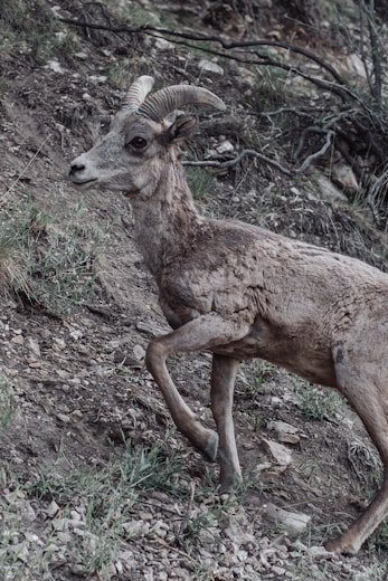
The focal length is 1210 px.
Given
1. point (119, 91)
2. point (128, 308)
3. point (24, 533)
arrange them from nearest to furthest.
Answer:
point (24, 533) < point (128, 308) < point (119, 91)

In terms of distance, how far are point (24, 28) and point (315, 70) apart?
118 inches

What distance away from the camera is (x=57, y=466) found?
585cm

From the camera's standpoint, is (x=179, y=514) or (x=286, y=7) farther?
(x=286, y=7)

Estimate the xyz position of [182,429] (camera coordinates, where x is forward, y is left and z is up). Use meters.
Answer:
(6.34, 0.06, -0.72)

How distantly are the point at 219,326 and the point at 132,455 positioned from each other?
79 cm

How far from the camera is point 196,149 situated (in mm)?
9642

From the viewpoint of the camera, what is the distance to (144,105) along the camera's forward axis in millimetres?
6583

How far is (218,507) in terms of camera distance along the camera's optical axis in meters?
6.06

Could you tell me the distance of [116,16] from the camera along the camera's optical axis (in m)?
10.4

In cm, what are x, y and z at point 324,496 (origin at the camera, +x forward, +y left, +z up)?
(678, -72, -114)

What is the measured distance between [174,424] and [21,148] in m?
3.00

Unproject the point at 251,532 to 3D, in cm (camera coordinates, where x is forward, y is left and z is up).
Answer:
(612, -28, -121)

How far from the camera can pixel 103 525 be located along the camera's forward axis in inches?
218

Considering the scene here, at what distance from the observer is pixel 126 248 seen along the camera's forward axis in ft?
27.1

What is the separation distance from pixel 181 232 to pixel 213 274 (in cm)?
36

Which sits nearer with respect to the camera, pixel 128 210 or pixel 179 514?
pixel 179 514

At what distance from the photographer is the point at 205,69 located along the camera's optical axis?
33.9 ft

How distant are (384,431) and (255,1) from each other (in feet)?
21.2

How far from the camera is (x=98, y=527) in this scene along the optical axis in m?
5.50

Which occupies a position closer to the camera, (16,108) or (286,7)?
(16,108)

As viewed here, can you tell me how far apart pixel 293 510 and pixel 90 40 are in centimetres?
498

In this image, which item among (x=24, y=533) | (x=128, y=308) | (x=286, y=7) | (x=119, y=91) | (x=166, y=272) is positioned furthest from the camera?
(x=286, y=7)
